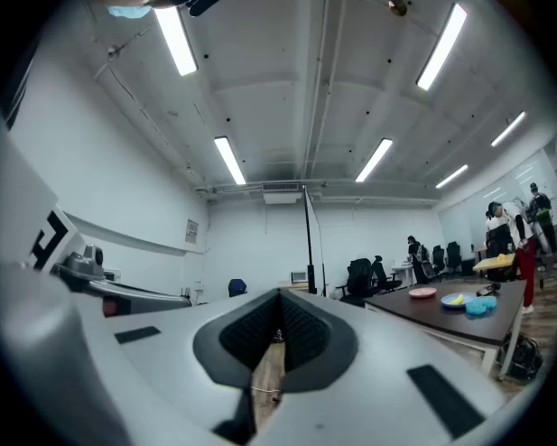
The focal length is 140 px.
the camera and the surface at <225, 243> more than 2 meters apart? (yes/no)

Yes

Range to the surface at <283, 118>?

2.02 meters

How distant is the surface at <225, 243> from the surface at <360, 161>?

4.26 meters

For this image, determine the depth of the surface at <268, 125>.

2.13 meters

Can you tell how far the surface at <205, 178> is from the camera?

3.14 meters

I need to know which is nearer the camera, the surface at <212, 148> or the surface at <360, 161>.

The surface at <212, 148>

